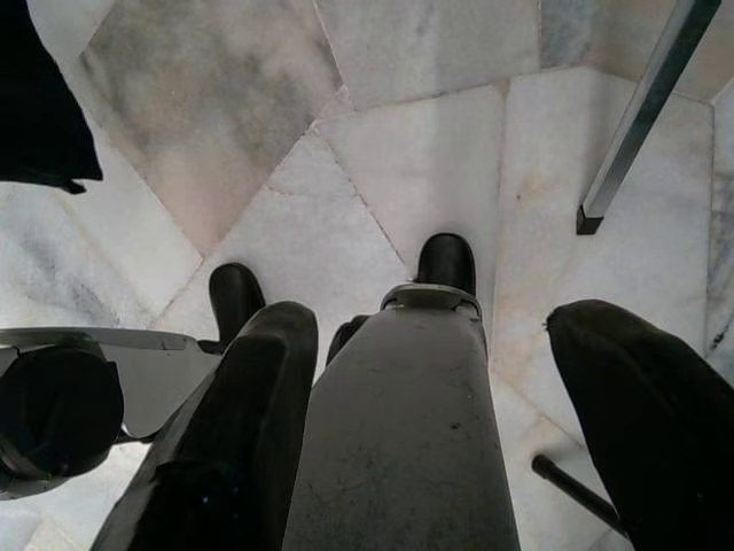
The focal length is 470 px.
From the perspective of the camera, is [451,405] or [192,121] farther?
[192,121]

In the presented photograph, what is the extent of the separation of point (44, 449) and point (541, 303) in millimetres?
531

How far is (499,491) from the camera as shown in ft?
0.36

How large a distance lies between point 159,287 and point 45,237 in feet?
0.63

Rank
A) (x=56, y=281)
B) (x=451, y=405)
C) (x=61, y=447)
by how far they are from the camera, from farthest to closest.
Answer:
(x=56, y=281) → (x=61, y=447) → (x=451, y=405)

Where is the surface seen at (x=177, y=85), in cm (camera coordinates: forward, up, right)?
(62.7, 25.1, -25.4)

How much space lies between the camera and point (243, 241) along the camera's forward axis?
2.102ft

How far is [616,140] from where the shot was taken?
457 millimetres

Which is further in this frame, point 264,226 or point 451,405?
point 264,226

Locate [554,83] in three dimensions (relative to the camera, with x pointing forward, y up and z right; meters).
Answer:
(0.566, 0.229, 0.228)

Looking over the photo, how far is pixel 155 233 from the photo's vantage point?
65.7cm

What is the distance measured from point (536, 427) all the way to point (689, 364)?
0.61 metres

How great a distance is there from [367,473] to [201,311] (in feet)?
1.99

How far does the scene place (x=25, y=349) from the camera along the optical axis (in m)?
0.28

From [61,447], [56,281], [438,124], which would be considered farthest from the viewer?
[56,281]

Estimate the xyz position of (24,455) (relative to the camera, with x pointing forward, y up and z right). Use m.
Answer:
(0.256, -0.100, -0.187)

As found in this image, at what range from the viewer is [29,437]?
0.26m

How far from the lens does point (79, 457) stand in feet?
0.92

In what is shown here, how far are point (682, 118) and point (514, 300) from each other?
0.29 m

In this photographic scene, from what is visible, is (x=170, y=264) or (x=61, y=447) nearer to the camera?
(x=61, y=447)

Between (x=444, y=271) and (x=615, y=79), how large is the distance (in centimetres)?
30.7

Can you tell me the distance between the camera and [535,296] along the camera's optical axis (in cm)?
60.1

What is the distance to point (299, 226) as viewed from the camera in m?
0.63
